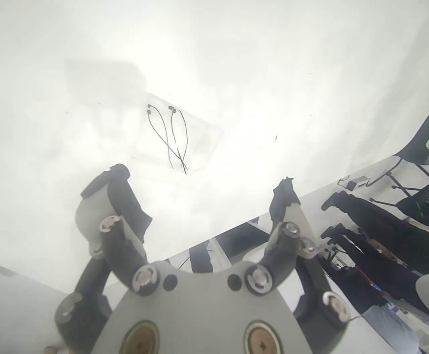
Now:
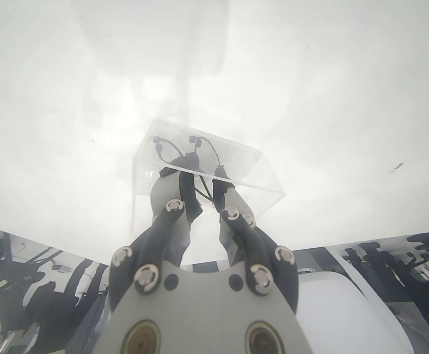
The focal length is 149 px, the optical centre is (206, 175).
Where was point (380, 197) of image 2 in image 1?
[276, 161]
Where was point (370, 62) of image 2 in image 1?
[247, 79]
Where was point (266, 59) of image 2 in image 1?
[206, 70]
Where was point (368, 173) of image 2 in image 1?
[265, 142]
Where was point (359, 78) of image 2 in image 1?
[245, 86]
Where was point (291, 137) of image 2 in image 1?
[223, 114]
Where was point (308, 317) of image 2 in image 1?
hidden
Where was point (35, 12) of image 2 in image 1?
[94, 23]
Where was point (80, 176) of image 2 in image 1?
[74, 136]
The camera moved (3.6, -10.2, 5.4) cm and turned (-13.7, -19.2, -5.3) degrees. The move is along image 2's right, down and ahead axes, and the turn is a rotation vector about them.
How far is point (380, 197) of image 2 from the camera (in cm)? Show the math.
Same point in image 1: (276, 161)
Lens distortion: small
Corrected for the turn = (276, 161) rotated by (13.7, 19.2, 5.3) degrees = (362, 126)
Shift in y = 126 - 197 = -71 px
Pixels from centre = 126 - 175 = -49 px
Depth = (focal length * move down - pixels from centre * move ahead) / shift = (149 * (-10.2) - (-49) * 5.4) / (-71) = (-1519.8 - (-264.6)) / (-71) = -1255.2 / (-71) = 17.7 cm
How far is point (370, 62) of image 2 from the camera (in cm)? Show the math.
Same point in image 1: (247, 79)
Lens distortion: small
Corrected for the turn = (247, 79) rotated by (13.7, 19.2, 5.3) degrees = (345, -4)
Shift in y = -4 - 62 = -66 px
Pixels from centre = -4 - 175 = -179 px
Depth = (focal length * move down - pixels from centre * move ahead) / shift = (149 * (-10.2) - (-179) * 5.4) / (-66) = (-1519.8 - (-966.6)) / (-66) = -553.2 / (-66) = 8.4 cm
